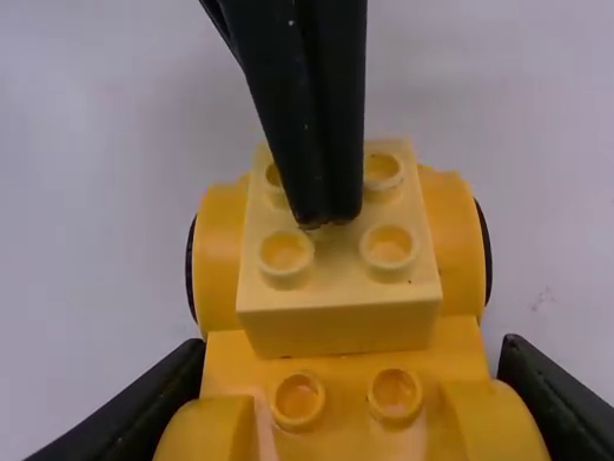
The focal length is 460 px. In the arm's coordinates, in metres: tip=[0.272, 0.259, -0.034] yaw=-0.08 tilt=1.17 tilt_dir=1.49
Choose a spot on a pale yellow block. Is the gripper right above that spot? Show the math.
Pale yellow block: pixel (339, 323)
Going straight down, the gripper lands at: (353, 363)
Offset right in the image: about -0.002 m
Offset up in the image: about -0.001 m
Image right, in the arm's axes = (cos(yaw), sin(yaw)) = (cos(-0.08), sin(-0.08)) = (0.997, -0.080)
Image up, in the arm's axes = (-sin(yaw), cos(yaw)) = (0.080, 0.997)
Move = offset right * image right + offset up * image up = -0.002 * (0.997, -0.080) + (-0.001) * (0.080, 0.997) = (-0.002, -0.001) m
New position = tip + move = (0.272, 0.259) + (-0.002, -0.001) = (0.270, 0.258) m
Length of the move = sqrt((-0.002)^2 + (-0.001)^2) = 0.002 m
Lined up (within 0.02 m)? 0.002 < 0.02, so yes
